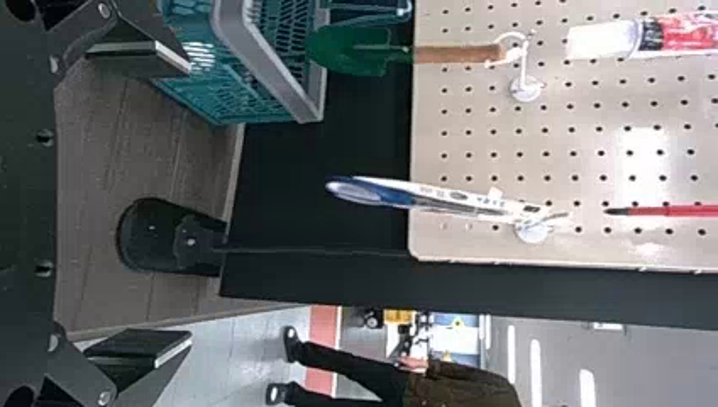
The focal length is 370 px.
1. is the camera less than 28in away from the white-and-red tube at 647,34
yes
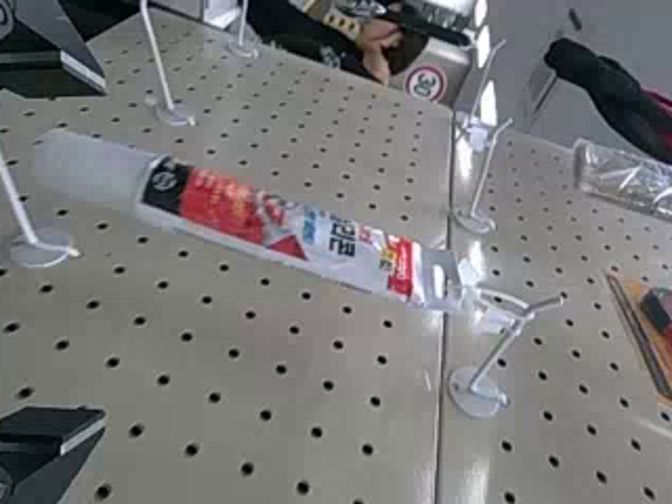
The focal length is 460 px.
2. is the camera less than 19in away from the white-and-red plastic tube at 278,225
yes
